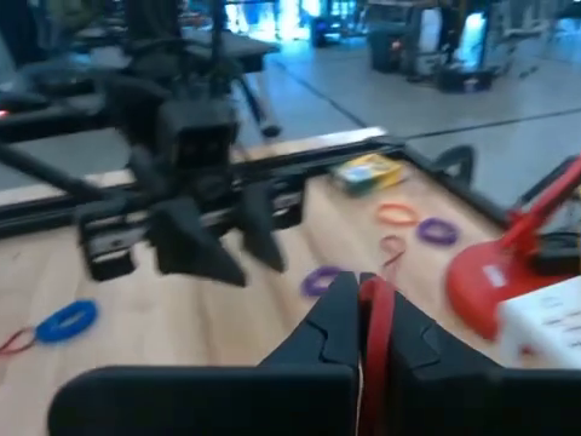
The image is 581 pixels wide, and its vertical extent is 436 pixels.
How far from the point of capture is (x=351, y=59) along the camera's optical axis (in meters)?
5.260

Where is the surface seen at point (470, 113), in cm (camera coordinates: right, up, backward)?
(156.6, 91.2, -328.3)

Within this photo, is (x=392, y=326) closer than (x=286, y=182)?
Yes

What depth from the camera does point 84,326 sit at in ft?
1.378

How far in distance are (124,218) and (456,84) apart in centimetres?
413.0

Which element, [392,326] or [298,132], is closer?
[392,326]

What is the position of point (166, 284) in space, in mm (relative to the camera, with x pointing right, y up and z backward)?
(-143, -77, -470)

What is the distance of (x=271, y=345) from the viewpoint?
0.377 m

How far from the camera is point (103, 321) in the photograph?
42.8 cm

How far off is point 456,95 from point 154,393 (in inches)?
167.39

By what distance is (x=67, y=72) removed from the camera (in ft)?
3.597

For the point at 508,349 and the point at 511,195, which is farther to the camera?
the point at 511,195

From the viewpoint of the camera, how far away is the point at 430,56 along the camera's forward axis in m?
4.044

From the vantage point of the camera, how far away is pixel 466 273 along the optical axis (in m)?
0.397

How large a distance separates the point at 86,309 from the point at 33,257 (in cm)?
16.8

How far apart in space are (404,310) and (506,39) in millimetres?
4934

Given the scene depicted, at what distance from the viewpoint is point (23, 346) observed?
16.09 inches

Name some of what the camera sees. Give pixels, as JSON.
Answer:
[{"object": "thin red band", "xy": [375, 330]}]
